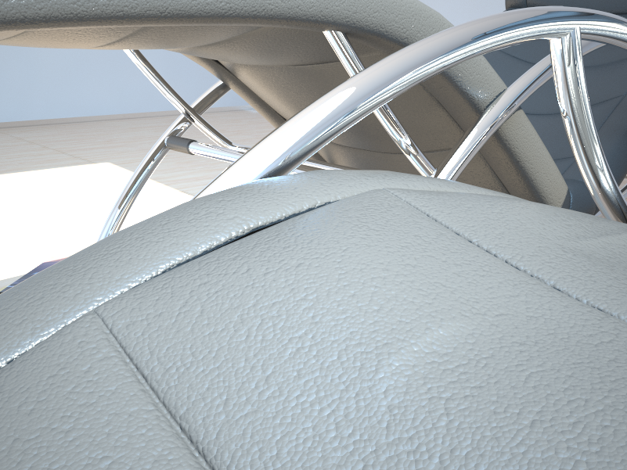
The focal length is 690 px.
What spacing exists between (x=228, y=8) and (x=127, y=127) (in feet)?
15.4

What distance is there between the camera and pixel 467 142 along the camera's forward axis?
0.98 metres

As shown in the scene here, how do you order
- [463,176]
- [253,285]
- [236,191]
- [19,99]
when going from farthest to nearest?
[19,99]
[463,176]
[236,191]
[253,285]

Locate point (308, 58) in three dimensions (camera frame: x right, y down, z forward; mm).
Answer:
(-7, -270, 1063)

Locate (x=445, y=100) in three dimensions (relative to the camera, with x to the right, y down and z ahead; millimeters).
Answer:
(202, -206, 1055)

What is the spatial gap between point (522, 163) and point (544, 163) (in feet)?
0.20

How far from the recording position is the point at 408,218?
39 cm

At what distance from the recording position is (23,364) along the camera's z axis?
302 millimetres

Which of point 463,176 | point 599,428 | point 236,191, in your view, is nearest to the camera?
point 599,428

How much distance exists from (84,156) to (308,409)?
12.9 ft

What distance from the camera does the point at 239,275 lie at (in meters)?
0.33

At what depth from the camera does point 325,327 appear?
286mm

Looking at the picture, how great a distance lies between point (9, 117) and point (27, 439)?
5463mm

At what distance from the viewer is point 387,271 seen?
0.32 metres

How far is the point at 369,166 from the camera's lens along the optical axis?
144cm

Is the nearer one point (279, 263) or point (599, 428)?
point (599, 428)

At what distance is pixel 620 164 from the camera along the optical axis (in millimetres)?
1364

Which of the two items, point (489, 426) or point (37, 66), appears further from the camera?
point (37, 66)

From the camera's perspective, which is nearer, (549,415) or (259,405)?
(549,415)

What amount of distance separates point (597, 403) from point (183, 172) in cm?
333

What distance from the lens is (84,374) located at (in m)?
0.29

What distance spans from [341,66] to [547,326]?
2.78 ft

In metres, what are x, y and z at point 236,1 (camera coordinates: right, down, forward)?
(-0.08, -0.25, 0.76)
